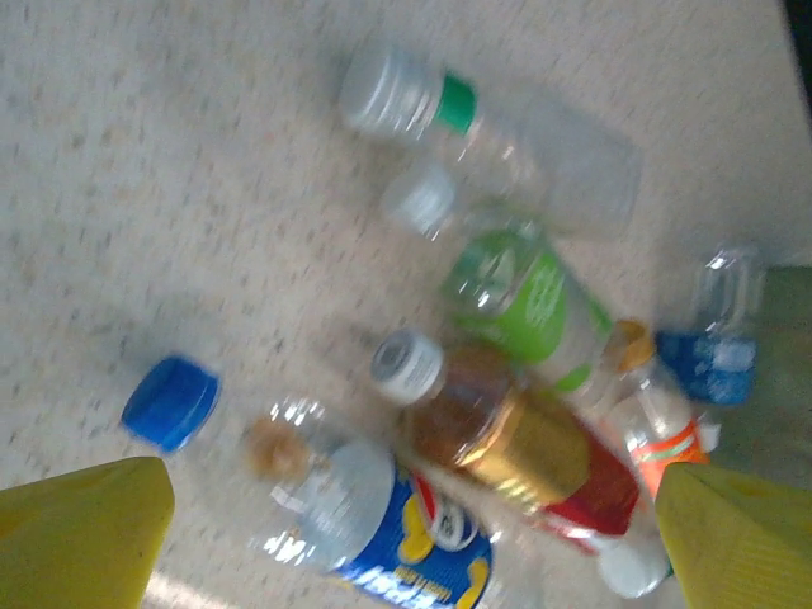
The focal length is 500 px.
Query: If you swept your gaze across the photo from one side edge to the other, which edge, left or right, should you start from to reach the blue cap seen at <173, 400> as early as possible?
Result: Left.
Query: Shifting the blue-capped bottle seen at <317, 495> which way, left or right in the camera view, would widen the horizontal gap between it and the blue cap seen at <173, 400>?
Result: Right.
